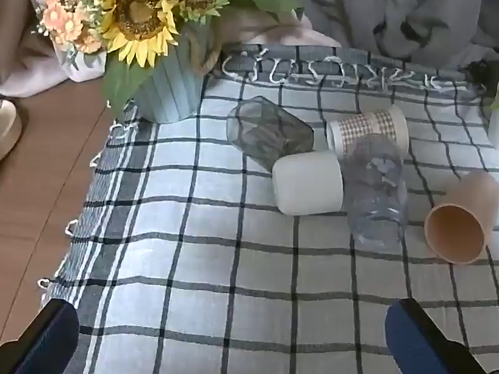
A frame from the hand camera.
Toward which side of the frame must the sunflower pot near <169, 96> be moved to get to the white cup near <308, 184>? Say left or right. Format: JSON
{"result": "right"}
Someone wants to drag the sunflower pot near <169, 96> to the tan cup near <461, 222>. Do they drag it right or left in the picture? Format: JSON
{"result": "right"}
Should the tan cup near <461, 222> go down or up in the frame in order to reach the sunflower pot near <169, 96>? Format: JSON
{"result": "up"}
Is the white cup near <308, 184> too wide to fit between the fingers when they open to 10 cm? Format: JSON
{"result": false}
